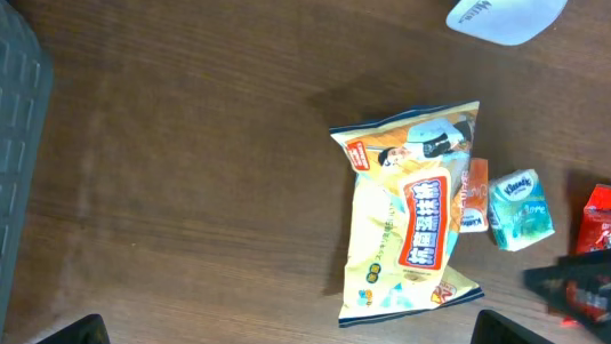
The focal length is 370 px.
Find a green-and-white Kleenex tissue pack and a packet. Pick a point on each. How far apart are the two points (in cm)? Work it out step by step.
Green-and-white Kleenex tissue pack: pixel (519, 216), depth ~ 38.0 cm
Packet: pixel (473, 224), depth ~ 37.5 cm
Offset across the image ~ 5.1 cm
Depth offset = 38.0 - 37.5 = 0.5 cm
Distance = sqrt(offset across the image**2 + depth offset**2) = sqrt(5.1**2 + 0.5**2) = 5.1 cm
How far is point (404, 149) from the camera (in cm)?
33.0
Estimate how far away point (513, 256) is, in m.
0.411
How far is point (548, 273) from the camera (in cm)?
29.7
